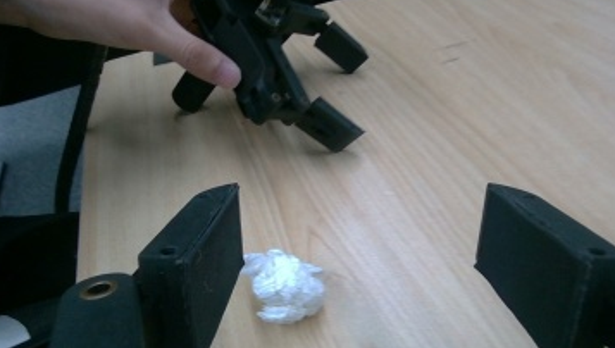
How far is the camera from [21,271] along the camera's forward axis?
0.270 meters

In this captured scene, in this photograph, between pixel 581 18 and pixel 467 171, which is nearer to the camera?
pixel 467 171

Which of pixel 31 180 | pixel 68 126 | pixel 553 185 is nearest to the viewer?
pixel 553 185

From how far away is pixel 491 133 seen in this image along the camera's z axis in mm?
245

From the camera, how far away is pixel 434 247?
19.3cm

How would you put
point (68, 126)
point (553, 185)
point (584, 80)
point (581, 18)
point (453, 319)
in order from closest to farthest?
point (453, 319) < point (553, 185) < point (584, 80) < point (581, 18) < point (68, 126)

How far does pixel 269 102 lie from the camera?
0.206 meters

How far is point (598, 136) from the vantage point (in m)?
0.231

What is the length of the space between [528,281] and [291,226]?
0.483 feet

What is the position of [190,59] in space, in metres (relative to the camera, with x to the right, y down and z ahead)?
(-0.064, -0.063, 0.210)

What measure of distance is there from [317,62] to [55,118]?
1580 millimetres

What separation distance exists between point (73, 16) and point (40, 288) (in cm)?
19.5

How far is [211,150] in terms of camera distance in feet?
0.886

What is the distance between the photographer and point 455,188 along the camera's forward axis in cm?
21.8

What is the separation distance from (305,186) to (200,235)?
0.159m

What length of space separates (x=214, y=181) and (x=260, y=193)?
3.5 centimetres

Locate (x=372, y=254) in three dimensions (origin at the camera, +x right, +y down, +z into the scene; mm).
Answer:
(35, 42, 195)

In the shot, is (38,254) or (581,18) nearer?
(38,254)

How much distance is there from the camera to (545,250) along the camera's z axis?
2.89 inches

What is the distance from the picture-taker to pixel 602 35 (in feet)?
1.012

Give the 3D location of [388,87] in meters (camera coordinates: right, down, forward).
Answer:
(0.065, -0.069, 0.296)

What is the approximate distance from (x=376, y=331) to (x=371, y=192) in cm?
8.4

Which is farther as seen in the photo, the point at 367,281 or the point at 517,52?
the point at 517,52
